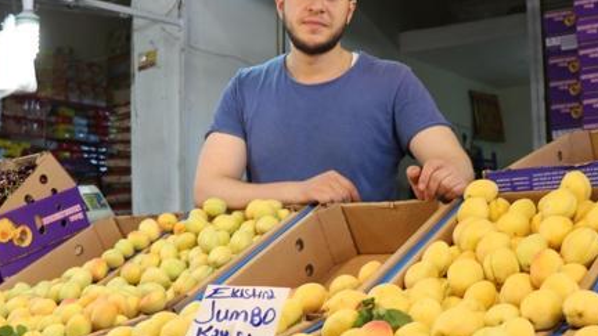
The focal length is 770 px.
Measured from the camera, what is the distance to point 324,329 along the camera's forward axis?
1362mm

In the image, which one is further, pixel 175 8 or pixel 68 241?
pixel 175 8

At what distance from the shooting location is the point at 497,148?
11.6 m

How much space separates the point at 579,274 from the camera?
4.48ft

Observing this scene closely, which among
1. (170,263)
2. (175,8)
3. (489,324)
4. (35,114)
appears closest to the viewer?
(489,324)

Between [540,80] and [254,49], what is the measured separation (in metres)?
2.85

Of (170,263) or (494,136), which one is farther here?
(494,136)

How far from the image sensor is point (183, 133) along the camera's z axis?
6773 millimetres

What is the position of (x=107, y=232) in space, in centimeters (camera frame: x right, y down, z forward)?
(-69, 24, 283)

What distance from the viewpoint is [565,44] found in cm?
508

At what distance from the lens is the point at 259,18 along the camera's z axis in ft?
24.5

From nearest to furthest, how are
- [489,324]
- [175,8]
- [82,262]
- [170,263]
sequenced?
[489,324], [170,263], [82,262], [175,8]

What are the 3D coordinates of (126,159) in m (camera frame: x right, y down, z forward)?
(-1.99, -0.09, 9.17)

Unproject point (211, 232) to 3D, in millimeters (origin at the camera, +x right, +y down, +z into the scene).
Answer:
(-256, 192, 2280)

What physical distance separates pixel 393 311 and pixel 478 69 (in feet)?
31.4

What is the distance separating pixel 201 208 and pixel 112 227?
418mm

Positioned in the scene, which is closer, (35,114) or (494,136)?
(35,114)

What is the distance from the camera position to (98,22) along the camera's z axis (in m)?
10.8

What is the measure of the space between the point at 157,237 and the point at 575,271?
5.02ft

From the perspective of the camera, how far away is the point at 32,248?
3120 millimetres

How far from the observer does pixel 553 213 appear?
1632 millimetres

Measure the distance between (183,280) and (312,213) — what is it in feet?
1.33

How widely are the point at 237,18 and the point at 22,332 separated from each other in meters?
5.79
